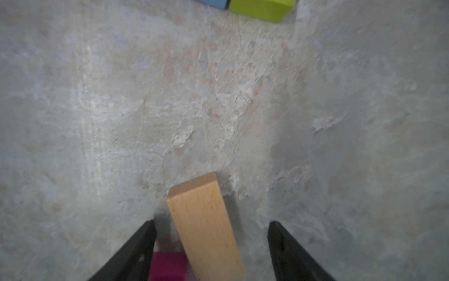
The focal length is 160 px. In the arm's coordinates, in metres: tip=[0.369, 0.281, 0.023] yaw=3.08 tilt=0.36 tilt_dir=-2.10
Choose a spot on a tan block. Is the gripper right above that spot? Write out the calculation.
Tan block: at (204, 223)
Going straight down, the gripper lands at: (215, 230)
Error right in the image ≈ -0.007 m
Error up in the image ≈ 0.007 m
Image right, in the arm's axes = (cos(yaw), sin(yaw)) = (cos(3.08), sin(3.08)) = (-0.998, 0.062)
Image up, in the arm's axes = (-sin(yaw), cos(yaw)) = (-0.062, -0.998)
Move = error right × image right + error up × image up = -0.007 × (-0.998, 0.062) + 0.007 × (-0.062, -0.998) = (0.007, -0.007) m
Target = tip + move = (0.369, 0.281) + (0.007, -0.007) = (0.376, 0.274) m
Distance to move = √(0.007² + (-0.007)²) = 0.010 m
Lined up (within 0.02 m)? 0.010 < 0.02, so yes
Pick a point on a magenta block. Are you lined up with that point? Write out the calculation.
Magenta block: at (168, 266)
Going straight down, the gripper lands at: (215, 230)
Error right in the image ≈ -0.029 m
Error up in the image ≈ -0.019 m
Image right, in the arm's axes = (cos(yaw), sin(yaw)) = (cos(3.08), sin(3.08)) = (-0.998, 0.062)
Image up, in the arm's axes = (-sin(yaw), cos(yaw)) = (-0.062, -0.998)
Move = error right × image right + error up × image up = -0.029 × (-0.998, 0.062) + (-0.019) × (-0.062, -0.998) = (0.030, 0.017) m
Target = tip + move = (0.369, 0.281) + (0.030, 0.017) = (0.399, 0.298) m
Distance to move = √(0.030² + 0.017²) = 0.034 m
Lined up (within 0.02 m)? 0.034 ≥ 0.02, so no
